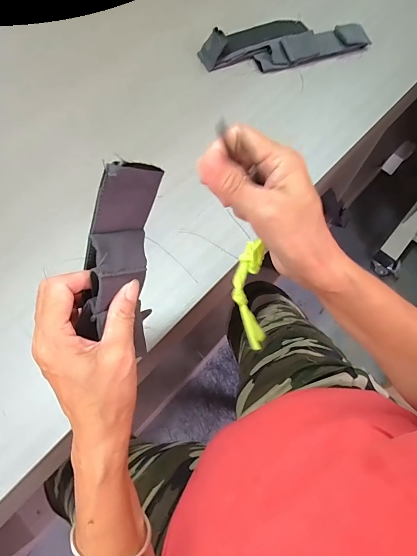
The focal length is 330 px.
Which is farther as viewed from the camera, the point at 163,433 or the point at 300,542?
the point at 163,433

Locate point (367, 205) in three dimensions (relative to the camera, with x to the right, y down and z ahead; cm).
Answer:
(62.2, -28.4, 130.7)

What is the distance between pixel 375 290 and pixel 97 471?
231 millimetres

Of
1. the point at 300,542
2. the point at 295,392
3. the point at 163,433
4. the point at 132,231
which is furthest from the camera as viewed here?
the point at 163,433

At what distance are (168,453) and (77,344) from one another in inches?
12.20

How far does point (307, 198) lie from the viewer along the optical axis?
0.714 feet

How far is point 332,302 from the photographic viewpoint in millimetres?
262

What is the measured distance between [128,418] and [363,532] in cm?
15.4

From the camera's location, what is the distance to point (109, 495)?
221 mm

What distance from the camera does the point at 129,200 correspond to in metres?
0.235

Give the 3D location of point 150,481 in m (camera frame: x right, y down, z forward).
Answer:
(-0.075, 0.264, 0.432)

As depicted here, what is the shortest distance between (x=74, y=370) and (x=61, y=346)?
0.058 feet

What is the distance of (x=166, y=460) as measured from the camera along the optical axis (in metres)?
0.448

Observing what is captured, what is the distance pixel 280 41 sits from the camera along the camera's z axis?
551mm

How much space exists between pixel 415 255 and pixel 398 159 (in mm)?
340

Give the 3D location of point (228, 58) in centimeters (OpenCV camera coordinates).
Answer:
(3.3, -35.5, 53.9)

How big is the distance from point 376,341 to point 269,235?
0.435ft

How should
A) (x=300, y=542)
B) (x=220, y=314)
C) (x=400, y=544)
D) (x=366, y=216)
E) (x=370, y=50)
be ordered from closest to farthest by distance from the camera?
(x=400, y=544) → (x=300, y=542) → (x=370, y=50) → (x=220, y=314) → (x=366, y=216)

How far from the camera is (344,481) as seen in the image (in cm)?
21.4

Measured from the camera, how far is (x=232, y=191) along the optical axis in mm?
215

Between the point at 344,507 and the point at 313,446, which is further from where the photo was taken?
the point at 313,446

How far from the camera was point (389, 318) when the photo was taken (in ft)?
0.819

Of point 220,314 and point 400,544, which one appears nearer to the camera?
point 400,544
